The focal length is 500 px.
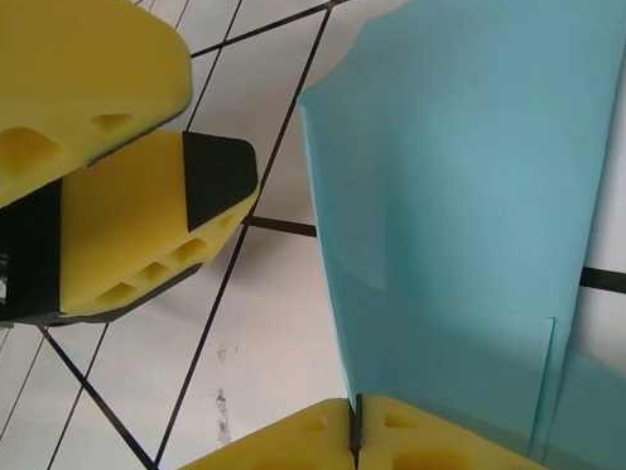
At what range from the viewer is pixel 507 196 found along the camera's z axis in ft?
0.383

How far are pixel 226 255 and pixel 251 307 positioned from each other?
3.4 centimetres

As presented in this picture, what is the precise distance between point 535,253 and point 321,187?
8.2 cm

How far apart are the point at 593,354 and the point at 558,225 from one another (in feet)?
0.093

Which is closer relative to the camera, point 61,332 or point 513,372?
point 513,372

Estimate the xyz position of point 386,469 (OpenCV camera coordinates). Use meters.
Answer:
(0.010, 0.031, 0.065)

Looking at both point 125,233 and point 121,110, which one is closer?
point 121,110

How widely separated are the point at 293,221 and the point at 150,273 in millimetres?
54

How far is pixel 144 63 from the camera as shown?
8.5 centimetres

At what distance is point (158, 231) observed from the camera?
5.34 inches

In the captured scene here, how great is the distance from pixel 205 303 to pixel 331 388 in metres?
0.085

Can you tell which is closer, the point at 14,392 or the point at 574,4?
the point at 574,4

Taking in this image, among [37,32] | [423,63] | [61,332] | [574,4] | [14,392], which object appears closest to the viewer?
[37,32]

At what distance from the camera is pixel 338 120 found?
0.583 ft

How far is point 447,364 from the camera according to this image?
0.113 m

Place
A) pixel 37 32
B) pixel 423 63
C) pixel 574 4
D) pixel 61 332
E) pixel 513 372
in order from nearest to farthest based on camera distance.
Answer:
1. pixel 37 32
2. pixel 513 372
3. pixel 574 4
4. pixel 423 63
5. pixel 61 332

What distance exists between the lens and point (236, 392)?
0.558ft

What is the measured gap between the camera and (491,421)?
0.331ft

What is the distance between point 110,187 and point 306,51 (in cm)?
11.5

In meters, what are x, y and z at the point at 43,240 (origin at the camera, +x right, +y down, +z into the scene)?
(-0.074, 0.002, 0.141)

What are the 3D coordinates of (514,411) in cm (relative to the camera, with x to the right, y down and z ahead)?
(4.1, 3.6, 9.8)

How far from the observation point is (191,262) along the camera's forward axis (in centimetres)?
15.1

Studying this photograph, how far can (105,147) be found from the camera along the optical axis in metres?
0.088
